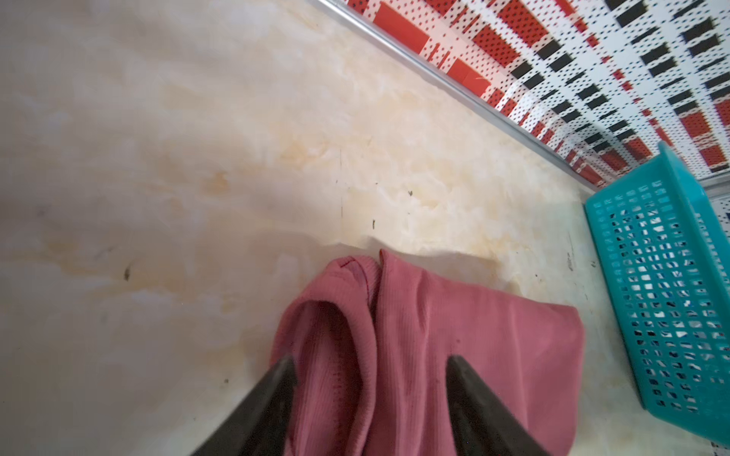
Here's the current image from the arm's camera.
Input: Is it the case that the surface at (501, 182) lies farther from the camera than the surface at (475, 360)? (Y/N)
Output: Y
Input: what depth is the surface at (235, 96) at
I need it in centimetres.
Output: 15.2 centimetres
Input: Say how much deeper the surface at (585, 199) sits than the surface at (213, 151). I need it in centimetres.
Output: 28.6 centimetres
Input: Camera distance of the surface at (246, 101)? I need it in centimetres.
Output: 15.5 centimetres
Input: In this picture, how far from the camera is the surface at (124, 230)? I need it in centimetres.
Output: 10.8 centimetres
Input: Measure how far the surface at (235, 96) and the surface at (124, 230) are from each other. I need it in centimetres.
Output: 8.9 centimetres
